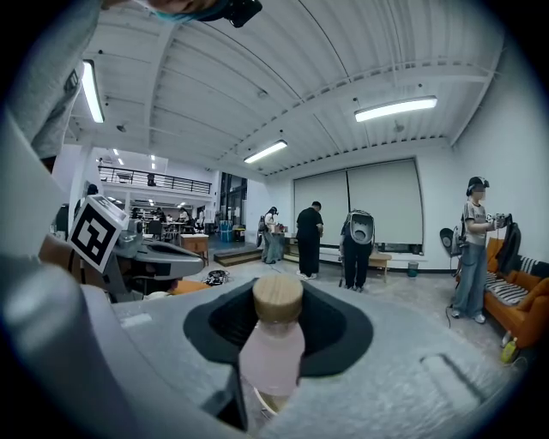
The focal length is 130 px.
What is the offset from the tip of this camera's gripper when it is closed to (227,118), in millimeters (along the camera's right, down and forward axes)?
(-917, -1882, 1884)

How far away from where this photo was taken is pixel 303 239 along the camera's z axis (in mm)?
2486

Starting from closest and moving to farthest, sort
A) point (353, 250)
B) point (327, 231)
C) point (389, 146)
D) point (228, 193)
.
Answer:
point (353, 250)
point (389, 146)
point (327, 231)
point (228, 193)

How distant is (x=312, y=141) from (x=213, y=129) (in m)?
2.245

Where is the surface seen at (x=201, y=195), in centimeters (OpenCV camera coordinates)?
(-473.3, -133.7, 731.6)

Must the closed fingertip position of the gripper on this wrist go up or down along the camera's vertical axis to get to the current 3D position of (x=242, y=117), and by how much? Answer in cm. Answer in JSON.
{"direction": "up", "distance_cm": 187.7}

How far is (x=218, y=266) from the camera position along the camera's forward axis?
3.099 m

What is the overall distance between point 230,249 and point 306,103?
4.442m

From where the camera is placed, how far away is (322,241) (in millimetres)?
3840

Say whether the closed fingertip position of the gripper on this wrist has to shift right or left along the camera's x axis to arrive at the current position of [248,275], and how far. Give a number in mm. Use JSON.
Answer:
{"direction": "left", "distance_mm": 623}

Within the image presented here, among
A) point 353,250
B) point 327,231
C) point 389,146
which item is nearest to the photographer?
point 353,250

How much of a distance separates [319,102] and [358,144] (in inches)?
72.16

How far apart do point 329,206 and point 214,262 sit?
3.776m

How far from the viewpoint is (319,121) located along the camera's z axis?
2.078 meters

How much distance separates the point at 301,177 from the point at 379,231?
9.404 ft

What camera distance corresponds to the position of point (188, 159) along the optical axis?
119.31 inches

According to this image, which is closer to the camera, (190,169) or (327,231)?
(327,231)

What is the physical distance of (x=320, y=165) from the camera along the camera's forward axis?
3.675 meters

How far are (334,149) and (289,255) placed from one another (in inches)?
131.23

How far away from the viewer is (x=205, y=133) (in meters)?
2.313

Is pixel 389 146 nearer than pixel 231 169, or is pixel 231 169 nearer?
pixel 389 146

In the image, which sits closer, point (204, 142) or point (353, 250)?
point (353, 250)

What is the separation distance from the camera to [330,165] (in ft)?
11.345

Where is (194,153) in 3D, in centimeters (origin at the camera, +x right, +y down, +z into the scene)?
(-234.0, -177.0, 307.6)

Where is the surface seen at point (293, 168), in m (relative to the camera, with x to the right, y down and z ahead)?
(0.574, -1.669, 4.308)

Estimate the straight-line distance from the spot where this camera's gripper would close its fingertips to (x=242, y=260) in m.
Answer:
3.820

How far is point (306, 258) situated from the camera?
2.538 meters
